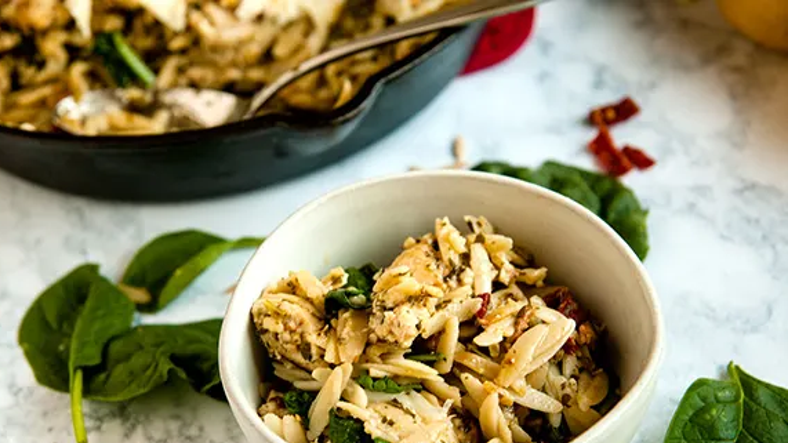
Out of point (654, 3) and the fresh spinach leaf at pixel (588, 196), which one is the farther away?
=> Point (654, 3).
Measure point (654, 3) to the fresh spinach leaf at pixel (588, 196), straight line. Use metres.
=> 0.149 meters.
Could you estimate how far point (520, 267) is from the camera (metres)?
=> 0.498 meters.
Camera distance of point (273, 127) (metres)?
=> 0.571 meters.
What's the distance to point (752, 440) from the camera position (metres)?
=> 0.499 meters.
What is the true 3D distance from point (752, 440) to point (273, 127) (metres)?
=> 0.198 meters.
